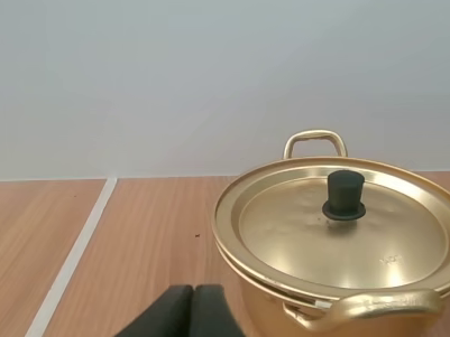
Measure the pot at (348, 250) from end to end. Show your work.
True size ≈ 16.4 cm
Endpoints: (243, 175), (432, 323)
Size in pixels = sqrt((432 - 243)^2 + (323 - 175)^2) = 240 px
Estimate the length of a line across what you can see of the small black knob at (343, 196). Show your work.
True size ≈ 3.1 cm
Endpoints: (343, 170), (343, 220)
Size in pixels = 220 - 170 = 50 px
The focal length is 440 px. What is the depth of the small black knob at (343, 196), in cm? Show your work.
Depth = focal length * true size / size in pixels = 440 * 3.1 / 50 = 27.3 cm
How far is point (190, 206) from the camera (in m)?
0.442
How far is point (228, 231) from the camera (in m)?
0.268
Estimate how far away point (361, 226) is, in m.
0.268
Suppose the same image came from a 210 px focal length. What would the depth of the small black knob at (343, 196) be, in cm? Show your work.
Depth = focal length * true size / size in pixels = 210 * 3.1 / 50 = 13.0 cm
